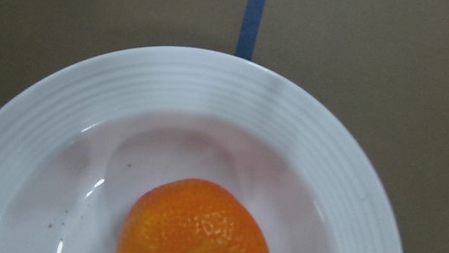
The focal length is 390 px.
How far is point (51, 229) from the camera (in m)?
0.18
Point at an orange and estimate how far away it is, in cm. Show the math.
Location: (187, 224)
Opposite edges: (124, 224), (256, 224)
Size in pixels = 256 - 124 = 132 px
Physical size ~ 5.8 cm
Depth = focal length * physical size / size in pixels = 390 * 5.8 / 132 = 17.1 cm
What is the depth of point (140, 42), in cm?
21.6
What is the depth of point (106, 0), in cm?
21.8
